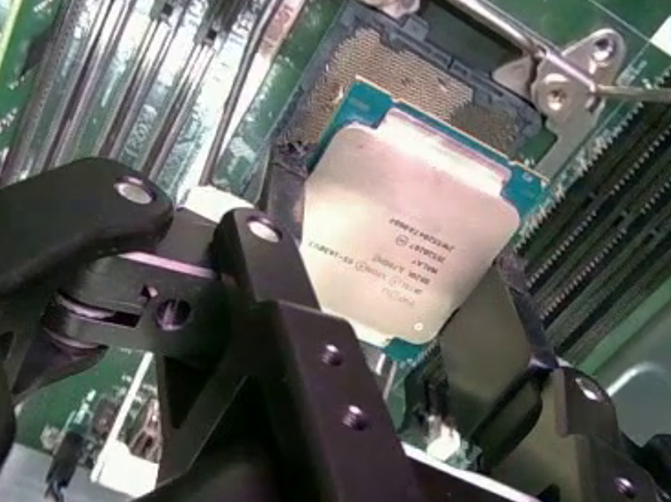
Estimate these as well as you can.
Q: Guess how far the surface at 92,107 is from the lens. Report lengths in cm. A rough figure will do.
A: 16
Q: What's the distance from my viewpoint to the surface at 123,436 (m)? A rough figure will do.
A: 0.16
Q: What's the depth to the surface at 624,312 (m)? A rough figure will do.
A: 0.20
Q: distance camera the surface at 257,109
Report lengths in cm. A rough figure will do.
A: 17
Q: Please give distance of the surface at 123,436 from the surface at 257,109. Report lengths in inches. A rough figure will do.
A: 3
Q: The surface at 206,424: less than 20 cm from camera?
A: Yes.
